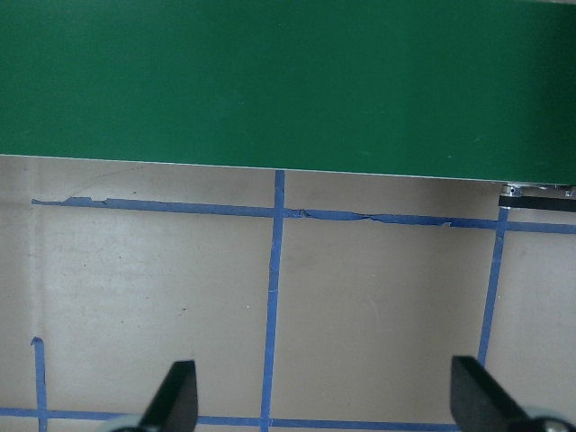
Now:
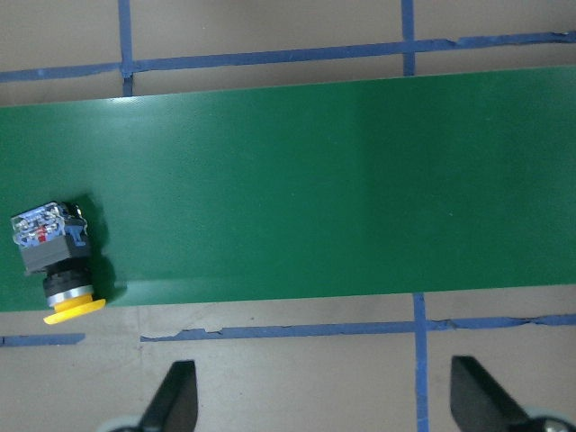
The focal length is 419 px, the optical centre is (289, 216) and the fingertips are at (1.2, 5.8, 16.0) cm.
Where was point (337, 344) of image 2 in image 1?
[207, 221]
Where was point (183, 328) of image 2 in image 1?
[71, 196]
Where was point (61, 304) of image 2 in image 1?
out of view
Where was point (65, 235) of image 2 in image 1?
out of view
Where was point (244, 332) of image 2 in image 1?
[126, 204]
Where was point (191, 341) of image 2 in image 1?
[78, 207]
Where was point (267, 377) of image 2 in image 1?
[144, 244]
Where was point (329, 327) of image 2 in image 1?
[201, 206]
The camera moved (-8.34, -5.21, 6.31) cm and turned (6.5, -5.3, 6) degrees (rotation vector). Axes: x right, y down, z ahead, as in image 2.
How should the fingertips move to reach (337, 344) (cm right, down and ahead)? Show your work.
Same point in image 1: (207, 221)
Lens distortion: small
Without the rotation = (207, 221) rotated by (-6.5, 5.3, -6) degrees = (250, 275)
Shift in x = 250 − 337 = -87 px
Pixels from centre = 250 − 289 = -39 px
Depth = (focal length × move right − pixels from centre × move ahead) ÷ shift = (419 × (-8.34) − (-39) × 6.31) ÷ (-87) = (-3494.46 − (-246.09)) ÷ (-87) = -3248.37 ÷ (-87) = 37.3 cm
Right of the camera = (x − centre x) × depth ÷ focal length = (337 − 289) × 37.3 ÷ 419 = 4.3 cm
Down from the camera = (y − centre y) × depth ÷ focal length = (344 − 216) × 37.3 ÷ 419 = 11.4 cm
From the fingertips = (right, down, depth) − fingertips = (4.3, 11.4, 37.3) − (1.2, 5.8, 16.0) = (3.1, 5.6, 21.3) cm
If I closed now, would that point be between the fingertips? no
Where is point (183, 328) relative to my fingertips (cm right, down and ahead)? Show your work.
Same point in image 1: (71, 196)
Lens distortion: small
Without the rotation = (71, 196) rotated by (-6.5, 5.3, -6) degrees = (119, 263)
Shift in y = 263 − 328 = -65 px
Pixels from centre = 263 − 216 = 47 px
Depth = (focal length × move down − pixels from centre × move ahead) ÷ shift = (419 × (-5.21) − 47 × 6.31) ÷ (-65) = (-2182.99 − 296.57) ÷ (-65) = -2479.56 ÷ (-65) = 38.1 cm
Right of the camera = (x − centre x) × depth ÷ focal length = (183 − 289) × 38.1 ÷ 419 = -9.6 cm
Down from the camera = (y − centre y) × depth ÷ focal length = (328 − 216) × 38.1 ÷ 419 = 10.2 cm
From the fingertips = (right, down, depth) − fingertips = (-9.6, 10.2, 38.1) − (1.2, 5.8, 16.0) = (-10.8, 4.4, 22.1) cm
If I closed now, would that point be between the fingertips? no
